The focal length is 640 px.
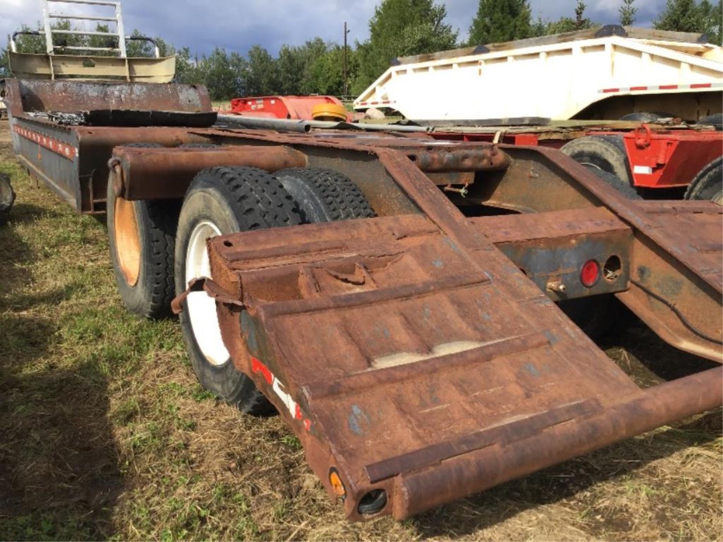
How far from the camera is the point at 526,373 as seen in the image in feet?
6.19

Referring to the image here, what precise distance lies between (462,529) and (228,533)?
2.52 ft

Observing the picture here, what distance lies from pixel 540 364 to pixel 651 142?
4162 millimetres

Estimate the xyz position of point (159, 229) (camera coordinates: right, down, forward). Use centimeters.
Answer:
(-118, -24, 373)

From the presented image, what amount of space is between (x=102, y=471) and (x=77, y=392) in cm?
76

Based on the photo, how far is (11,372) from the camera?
326 centimetres

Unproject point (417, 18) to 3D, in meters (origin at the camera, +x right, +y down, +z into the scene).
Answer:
(3.62, -16.50, 41.78)

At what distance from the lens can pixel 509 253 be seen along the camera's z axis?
7.97 feet

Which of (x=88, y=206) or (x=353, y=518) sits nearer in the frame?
(x=353, y=518)

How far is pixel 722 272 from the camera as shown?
257 cm

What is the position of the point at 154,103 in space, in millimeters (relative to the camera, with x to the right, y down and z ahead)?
(-2505, -2027, 7738)

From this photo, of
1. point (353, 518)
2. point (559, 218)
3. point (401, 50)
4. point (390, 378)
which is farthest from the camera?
point (401, 50)

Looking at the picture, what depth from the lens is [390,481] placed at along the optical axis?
148 cm

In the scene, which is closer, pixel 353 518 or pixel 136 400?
pixel 353 518

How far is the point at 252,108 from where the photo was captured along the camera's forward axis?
13219 millimetres

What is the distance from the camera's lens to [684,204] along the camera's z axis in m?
3.00

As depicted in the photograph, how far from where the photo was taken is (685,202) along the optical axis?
3.05m

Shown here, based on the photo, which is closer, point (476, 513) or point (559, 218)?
point (476, 513)

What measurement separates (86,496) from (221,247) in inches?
41.5

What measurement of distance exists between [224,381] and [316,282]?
994 mm

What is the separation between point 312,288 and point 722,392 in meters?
1.29

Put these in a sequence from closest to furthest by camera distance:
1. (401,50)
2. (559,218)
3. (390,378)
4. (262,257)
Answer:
1. (390,378)
2. (262,257)
3. (559,218)
4. (401,50)

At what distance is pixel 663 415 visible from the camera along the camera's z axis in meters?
1.81
